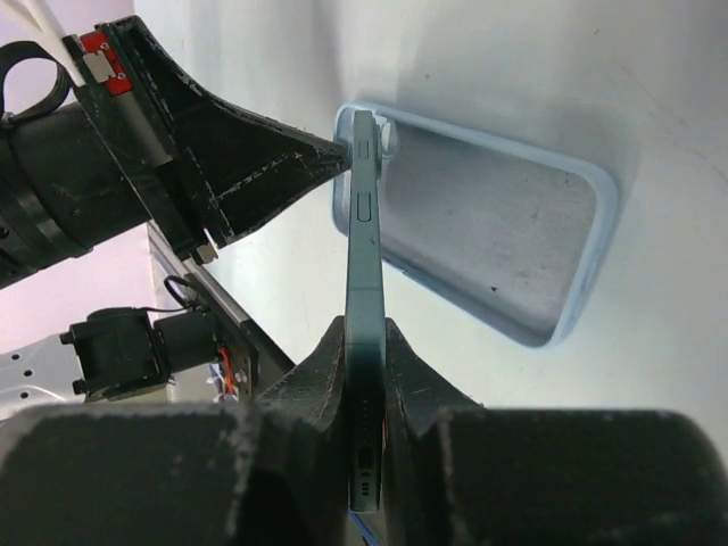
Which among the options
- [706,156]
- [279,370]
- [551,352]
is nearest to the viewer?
[706,156]

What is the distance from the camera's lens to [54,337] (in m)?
0.41

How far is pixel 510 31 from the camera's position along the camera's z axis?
16.5cm

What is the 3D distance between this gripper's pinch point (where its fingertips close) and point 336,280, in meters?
0.15

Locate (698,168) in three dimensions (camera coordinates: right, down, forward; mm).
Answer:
(97, -29, 127)

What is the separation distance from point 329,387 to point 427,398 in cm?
1.9

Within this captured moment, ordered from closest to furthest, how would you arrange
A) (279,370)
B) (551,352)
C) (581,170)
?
(581,170)
(551,352)
(279,370)

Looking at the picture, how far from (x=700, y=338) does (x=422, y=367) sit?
0.324 feet

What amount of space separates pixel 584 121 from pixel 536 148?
0.063 feet

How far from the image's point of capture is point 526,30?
0.16 metres

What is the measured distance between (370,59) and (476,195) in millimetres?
95

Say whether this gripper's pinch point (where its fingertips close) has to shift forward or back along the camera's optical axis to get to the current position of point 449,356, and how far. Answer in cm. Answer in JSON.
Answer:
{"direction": "forward", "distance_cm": 7.6}

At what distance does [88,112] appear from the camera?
0.17 m

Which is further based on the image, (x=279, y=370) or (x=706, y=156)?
(x=279, y=370)

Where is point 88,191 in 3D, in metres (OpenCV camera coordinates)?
(-0.115, -0.032, 0.185)

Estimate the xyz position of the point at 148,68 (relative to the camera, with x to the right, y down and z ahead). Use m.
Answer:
(-0.086, -0.079, 0.177)

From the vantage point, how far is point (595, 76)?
0.14 metres

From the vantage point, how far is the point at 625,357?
155 mm

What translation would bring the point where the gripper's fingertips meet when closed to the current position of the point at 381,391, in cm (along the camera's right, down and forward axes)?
(0.4, 0.6, -6.6)

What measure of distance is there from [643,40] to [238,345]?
0.42 metres

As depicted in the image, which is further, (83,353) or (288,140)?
(83,353)

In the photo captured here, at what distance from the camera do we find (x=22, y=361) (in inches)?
15.33

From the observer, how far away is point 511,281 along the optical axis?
18.7 cm

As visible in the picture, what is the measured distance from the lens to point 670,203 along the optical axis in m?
0.14

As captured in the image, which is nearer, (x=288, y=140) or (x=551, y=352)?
(x=551, y=352)

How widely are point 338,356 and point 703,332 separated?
11.4 cm

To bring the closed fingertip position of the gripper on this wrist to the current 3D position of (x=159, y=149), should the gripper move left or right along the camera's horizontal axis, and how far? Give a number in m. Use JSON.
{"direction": "left", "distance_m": 0.082}
